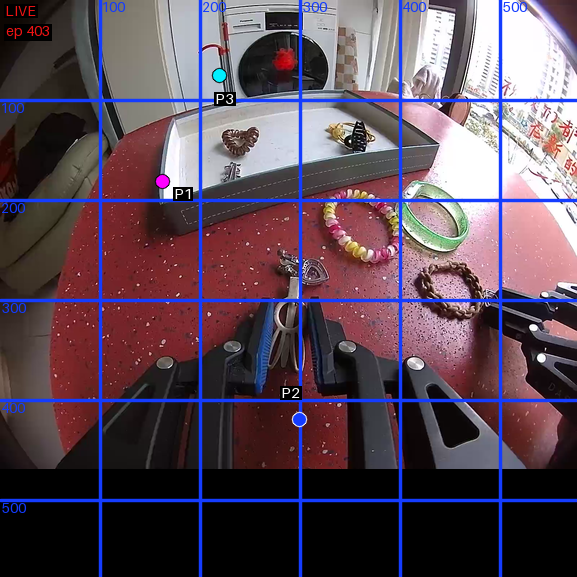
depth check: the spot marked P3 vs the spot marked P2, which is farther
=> the spot marked P3
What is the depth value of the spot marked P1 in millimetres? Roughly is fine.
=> 155 millimeters
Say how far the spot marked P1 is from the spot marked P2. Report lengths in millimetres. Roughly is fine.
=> 192 millimeters
